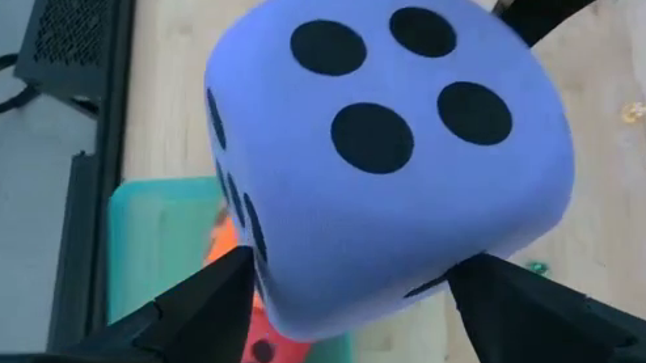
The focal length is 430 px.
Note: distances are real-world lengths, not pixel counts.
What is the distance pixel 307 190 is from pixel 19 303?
149.9 centimetres

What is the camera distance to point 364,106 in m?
0.094

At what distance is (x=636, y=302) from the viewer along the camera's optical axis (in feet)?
1.132

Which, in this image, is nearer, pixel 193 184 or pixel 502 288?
pixel 502 288

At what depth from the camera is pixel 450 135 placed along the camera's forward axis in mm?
94

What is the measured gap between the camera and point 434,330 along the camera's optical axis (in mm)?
352

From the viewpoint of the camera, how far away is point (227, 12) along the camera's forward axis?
16.57 inches

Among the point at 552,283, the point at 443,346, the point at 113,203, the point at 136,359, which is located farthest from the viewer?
the point at 113,203

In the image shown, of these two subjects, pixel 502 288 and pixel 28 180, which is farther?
pixel 28 180

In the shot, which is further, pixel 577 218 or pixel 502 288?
pixel 577 218

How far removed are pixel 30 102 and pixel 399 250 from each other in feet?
5.262

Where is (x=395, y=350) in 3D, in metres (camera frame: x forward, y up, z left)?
(0.351, -0.140, -0.060)

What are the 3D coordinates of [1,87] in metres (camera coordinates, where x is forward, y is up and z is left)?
(1.334, 0.304, 1.035)

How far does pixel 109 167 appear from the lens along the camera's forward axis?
0.385m

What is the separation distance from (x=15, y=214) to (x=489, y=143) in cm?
155.0

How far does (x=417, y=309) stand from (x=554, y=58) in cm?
25.9

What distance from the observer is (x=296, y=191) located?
0.281ft

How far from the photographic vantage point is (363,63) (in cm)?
9.8

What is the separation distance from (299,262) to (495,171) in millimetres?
47

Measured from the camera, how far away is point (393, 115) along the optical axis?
0.094 m

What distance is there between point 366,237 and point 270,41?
4.9 centimetres

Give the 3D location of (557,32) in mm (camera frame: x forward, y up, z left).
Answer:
(395, 138, -216)

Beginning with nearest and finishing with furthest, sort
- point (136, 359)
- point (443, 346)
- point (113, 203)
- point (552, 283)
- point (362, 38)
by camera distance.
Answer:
point (136, 359), point (552, 283), point (362, 38), point (443, 346), point (113, 203)
